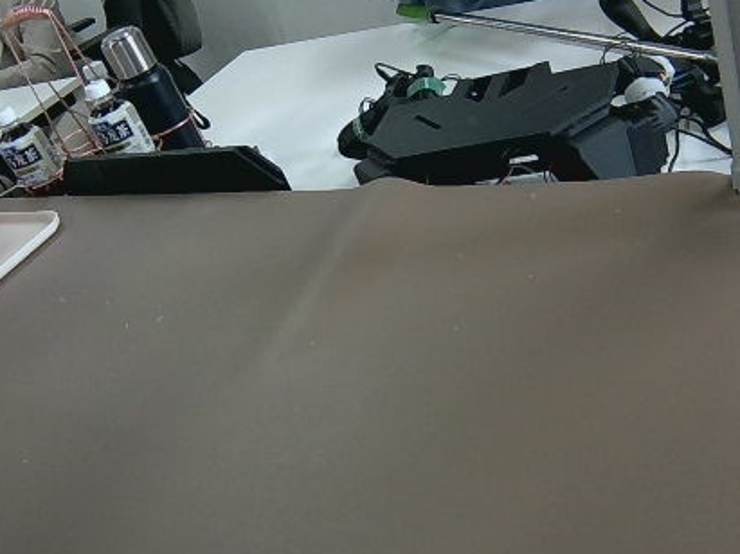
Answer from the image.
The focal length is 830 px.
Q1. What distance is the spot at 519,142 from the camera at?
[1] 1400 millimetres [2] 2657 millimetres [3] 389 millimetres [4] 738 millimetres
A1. 4

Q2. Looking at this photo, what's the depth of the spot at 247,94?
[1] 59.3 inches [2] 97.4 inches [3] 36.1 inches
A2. 1

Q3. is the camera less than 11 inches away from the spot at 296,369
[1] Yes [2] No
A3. 2

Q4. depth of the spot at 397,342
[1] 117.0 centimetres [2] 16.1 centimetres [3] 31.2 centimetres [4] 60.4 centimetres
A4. 4

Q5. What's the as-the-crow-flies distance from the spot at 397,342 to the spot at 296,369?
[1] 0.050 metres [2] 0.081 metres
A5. 2

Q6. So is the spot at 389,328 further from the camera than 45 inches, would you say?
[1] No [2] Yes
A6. 1

